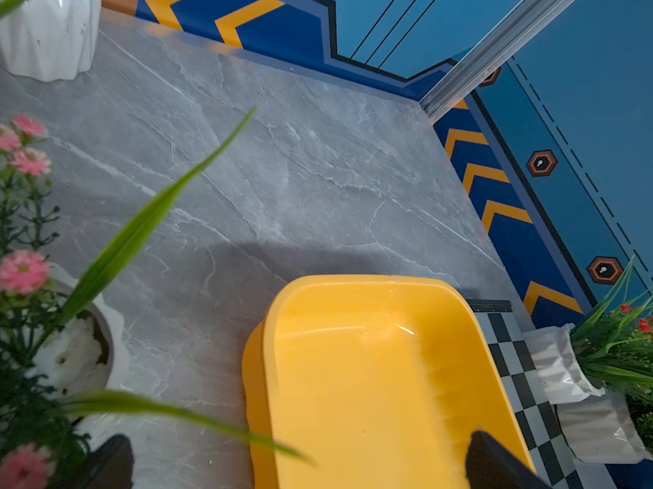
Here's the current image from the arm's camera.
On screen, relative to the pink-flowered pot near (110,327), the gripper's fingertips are lower.
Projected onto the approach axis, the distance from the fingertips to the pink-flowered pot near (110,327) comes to 6 cm.
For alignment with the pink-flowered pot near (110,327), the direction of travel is left.
